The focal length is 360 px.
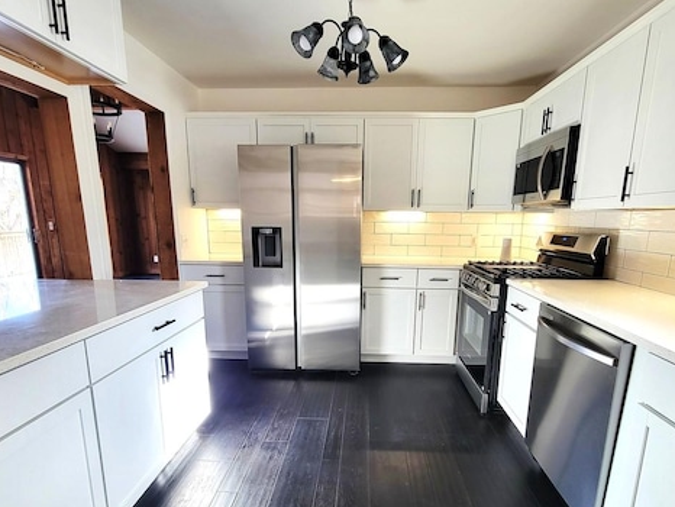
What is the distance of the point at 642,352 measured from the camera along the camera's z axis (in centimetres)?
119

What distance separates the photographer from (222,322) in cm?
334

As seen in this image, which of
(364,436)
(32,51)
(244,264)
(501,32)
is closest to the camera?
(32,51)

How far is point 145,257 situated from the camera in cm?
740

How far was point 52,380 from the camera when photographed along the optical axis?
1129 millimetres

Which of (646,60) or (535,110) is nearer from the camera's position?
(646,60)

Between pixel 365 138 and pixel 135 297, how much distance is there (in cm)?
237

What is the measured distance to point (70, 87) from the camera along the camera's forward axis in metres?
2.16

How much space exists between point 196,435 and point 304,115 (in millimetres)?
2689

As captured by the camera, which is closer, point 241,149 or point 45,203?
point 45,203

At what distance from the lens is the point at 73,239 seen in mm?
2219

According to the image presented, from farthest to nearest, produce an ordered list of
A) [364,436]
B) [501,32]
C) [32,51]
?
[501,32] → [364,436] → [32,51]

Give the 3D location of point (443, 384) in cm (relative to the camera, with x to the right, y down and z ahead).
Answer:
(87, 108, 285)

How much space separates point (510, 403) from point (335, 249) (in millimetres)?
1672

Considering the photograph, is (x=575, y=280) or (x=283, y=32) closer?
(x=575, y=280)

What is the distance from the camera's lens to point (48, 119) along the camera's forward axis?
2164mm

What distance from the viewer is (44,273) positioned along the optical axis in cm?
338

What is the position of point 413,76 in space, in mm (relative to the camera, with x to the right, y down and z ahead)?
(667, -1521, 3340)

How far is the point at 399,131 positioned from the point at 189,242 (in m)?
2.18

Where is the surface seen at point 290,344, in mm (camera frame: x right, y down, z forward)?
(-407, 801, 3078)

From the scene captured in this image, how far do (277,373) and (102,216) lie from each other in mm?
1780

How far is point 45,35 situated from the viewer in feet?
4.95

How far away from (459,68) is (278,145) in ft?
5.38
